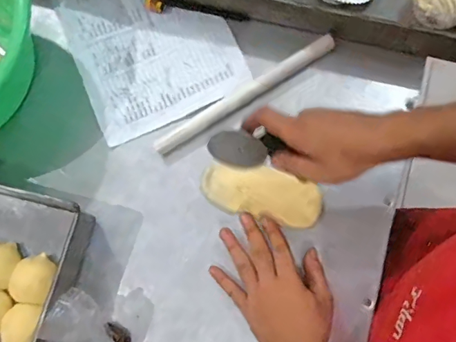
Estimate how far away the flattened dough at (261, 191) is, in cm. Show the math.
Opposite edges: (201, 177), (323, 206)
Physical span ≈ 15.3 cm
Span in the image = sqrt((323 - 201)^2 + (206 - 177)^2) = 125 px
Focal length ≈ 440 px
Distance = focal length * physical span / span in the image = 440 * 15.3 / 125 = 53.9 cm
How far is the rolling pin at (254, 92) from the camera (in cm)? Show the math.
Opposite edges: (155, 150), (334, 38)
Physical span ≈ 27.6 cm
Span in the image = sqrt((334 - 155)^2 + (150 - 38)^2) = 211 px
Distance = focal length * physical span / span in the image = 440 * 27.6 / 211 = 57.6 cm
